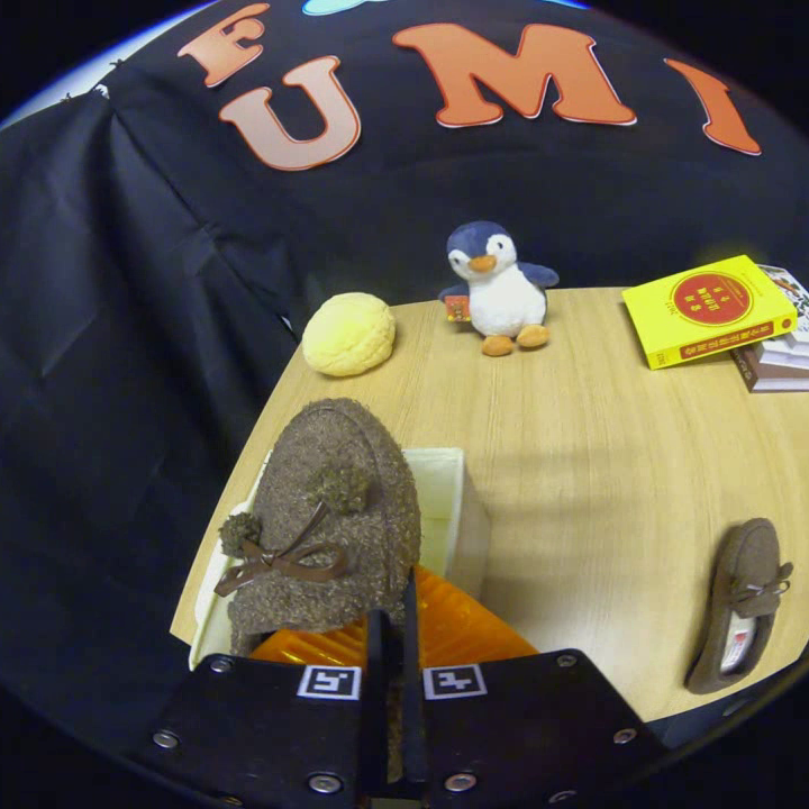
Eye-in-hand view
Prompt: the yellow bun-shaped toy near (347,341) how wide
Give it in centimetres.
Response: ~15.5 cm

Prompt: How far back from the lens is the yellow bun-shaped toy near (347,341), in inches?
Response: ~22.9 in

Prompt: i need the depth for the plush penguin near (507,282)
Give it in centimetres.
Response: ~48.8 cm

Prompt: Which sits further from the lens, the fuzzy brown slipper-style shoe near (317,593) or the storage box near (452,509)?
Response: the storage box

